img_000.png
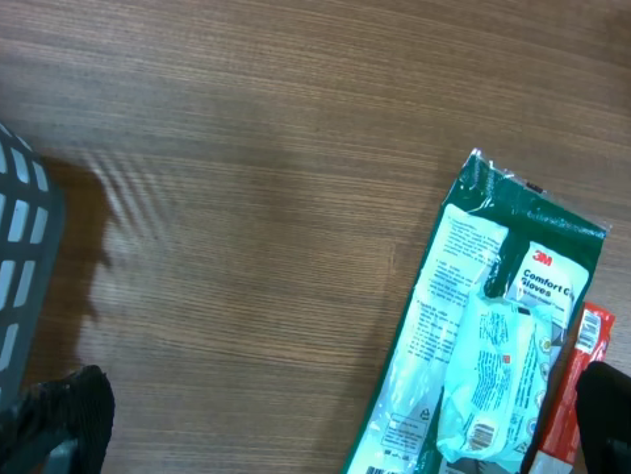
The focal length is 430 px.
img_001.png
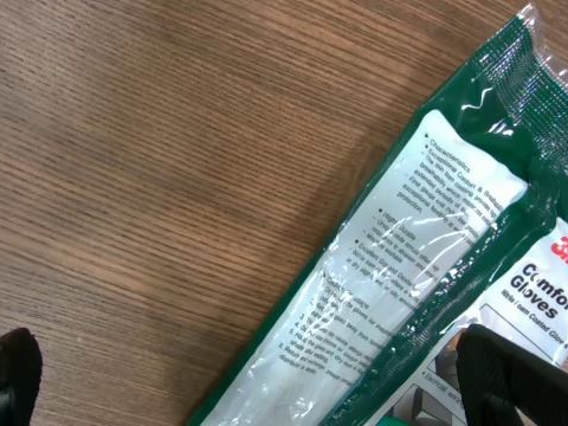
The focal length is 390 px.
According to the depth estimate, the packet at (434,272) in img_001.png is 16.0 centimetres from the camera.
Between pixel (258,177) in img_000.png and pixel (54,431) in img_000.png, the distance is 25.9 centimetres.
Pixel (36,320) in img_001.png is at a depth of 15.0 centimetres.
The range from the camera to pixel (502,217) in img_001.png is 16.0 centimetres.
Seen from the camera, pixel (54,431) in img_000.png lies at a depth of 7.5 centimetres.
